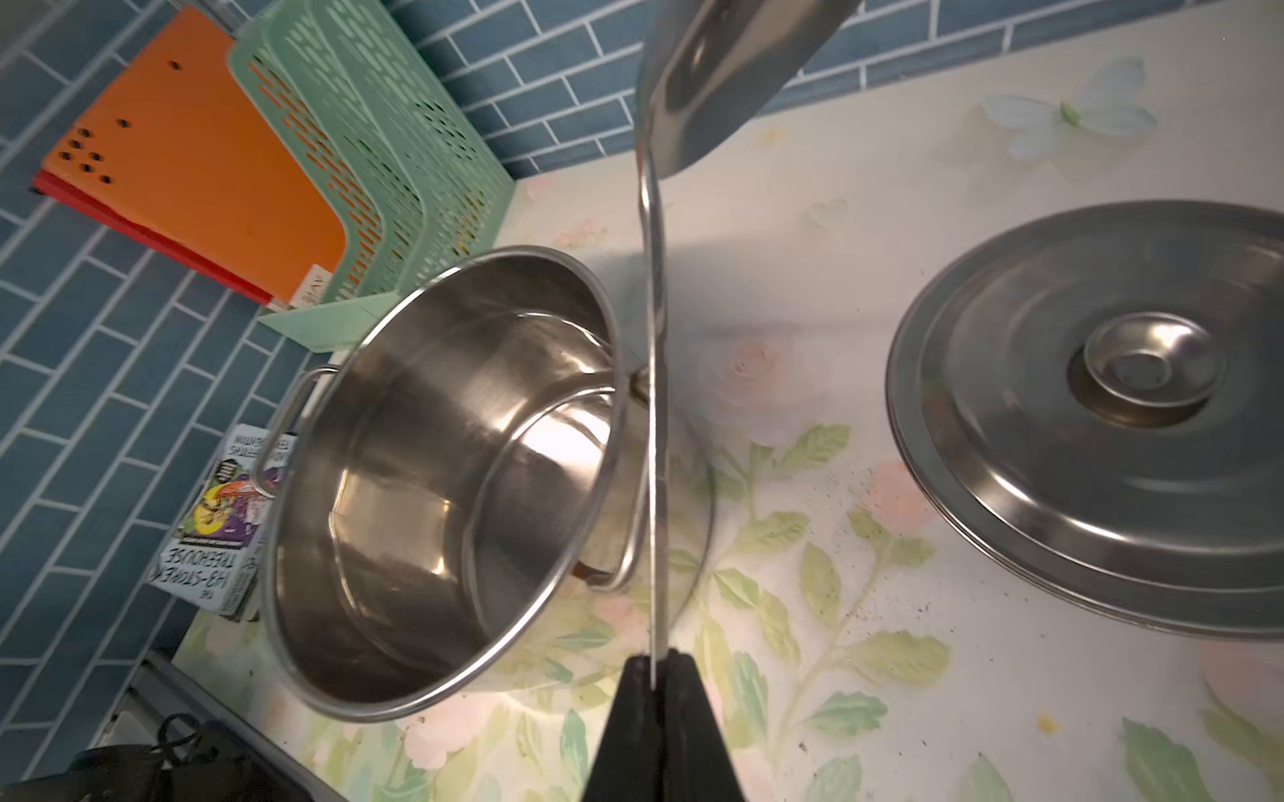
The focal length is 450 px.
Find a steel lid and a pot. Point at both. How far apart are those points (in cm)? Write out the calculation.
Steel lid: pixel (1085, 363), depth ≈ 27.9 cm
Pot: pixel (457, 524), depth ≈ 39.7 cm
Offset across the image ≈ 45.5 cm
Depth offset = 39.7 - 27.9 = 11.8 cm
Distance = sqrt(offset across the image^2 + depth offset^2) = sqrt(45.5^2 + 11.8^2) = 47.0 cm
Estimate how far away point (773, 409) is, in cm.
36.8
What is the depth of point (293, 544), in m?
0.294
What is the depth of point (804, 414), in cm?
35.6
